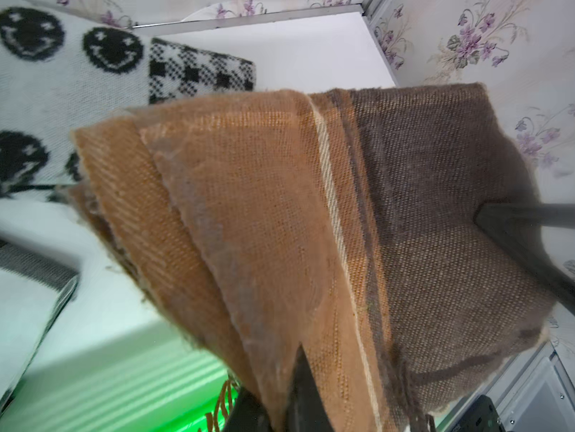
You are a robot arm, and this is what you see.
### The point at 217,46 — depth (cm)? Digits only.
39.5

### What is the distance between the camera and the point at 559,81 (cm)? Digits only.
38.6

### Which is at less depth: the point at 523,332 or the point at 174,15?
point at 523,332

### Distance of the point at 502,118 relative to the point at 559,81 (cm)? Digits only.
8.2

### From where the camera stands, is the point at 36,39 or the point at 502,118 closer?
point at 36,39

